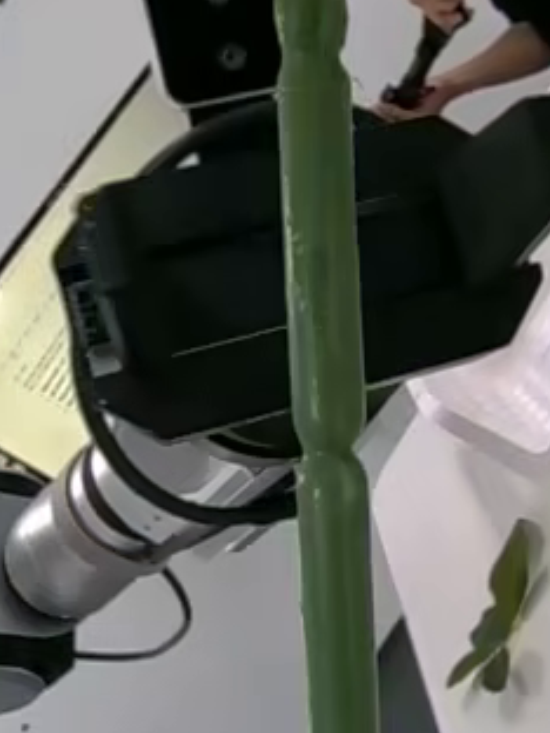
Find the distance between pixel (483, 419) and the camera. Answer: Somewhere near 26.4in.
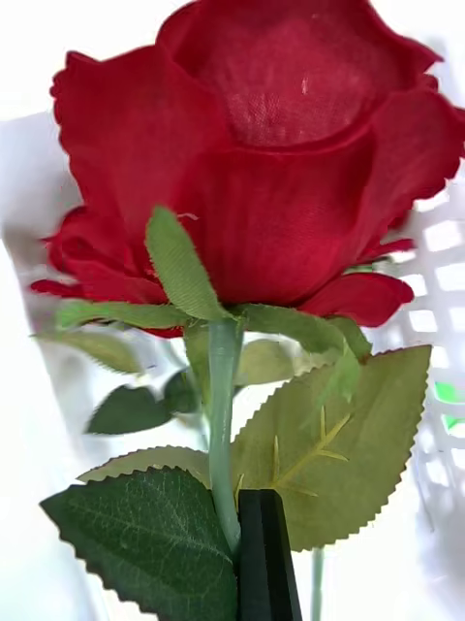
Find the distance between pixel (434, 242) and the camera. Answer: Somewhere near 9.1in.
